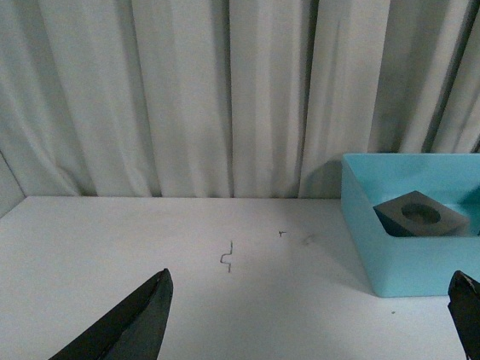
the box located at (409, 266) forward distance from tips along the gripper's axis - 23.1 cm.
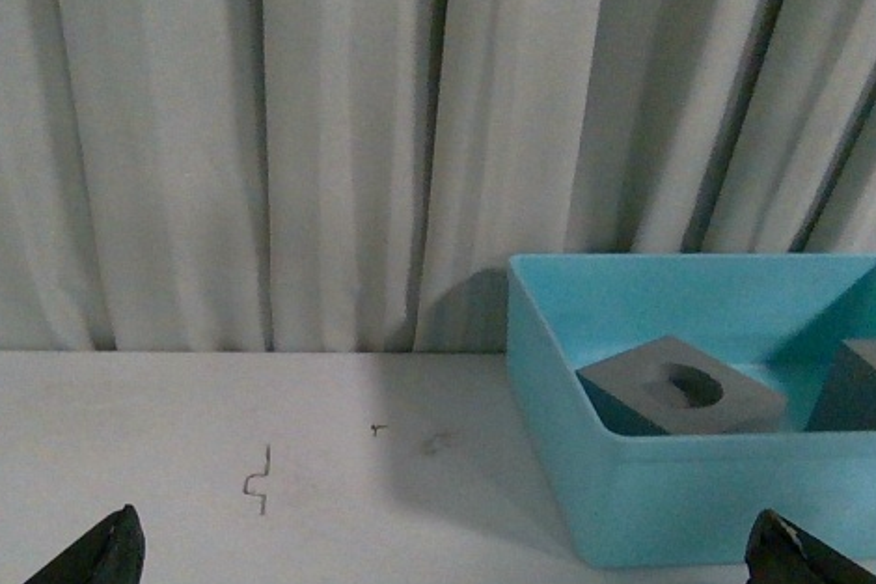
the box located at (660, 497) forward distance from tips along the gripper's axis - 23.4 cm.
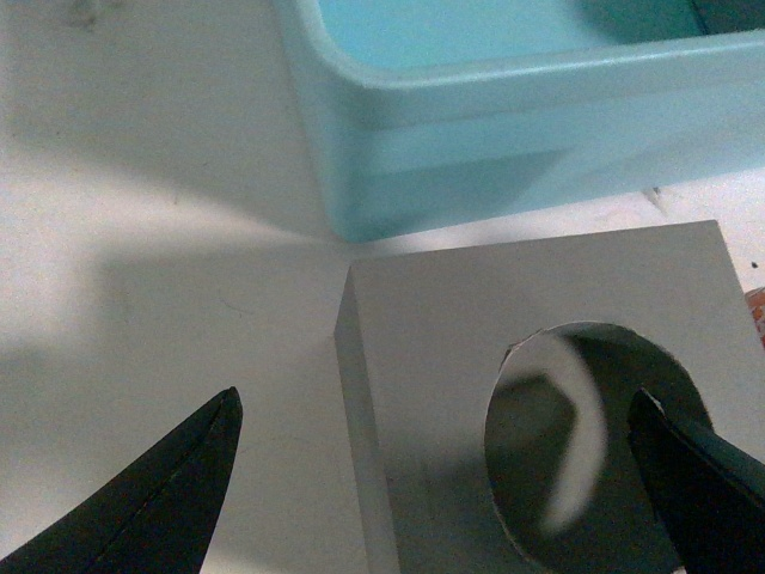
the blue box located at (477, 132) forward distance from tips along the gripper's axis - 3.7 cm.
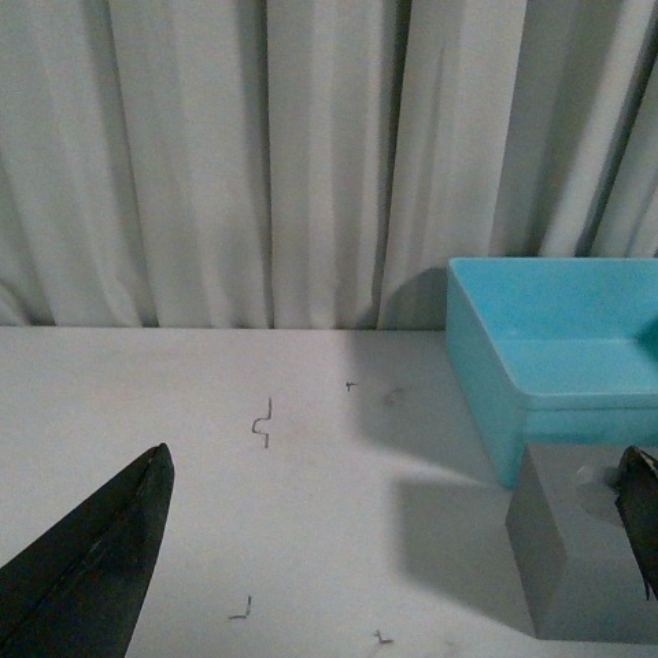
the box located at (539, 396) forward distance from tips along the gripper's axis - 22.6 cm.
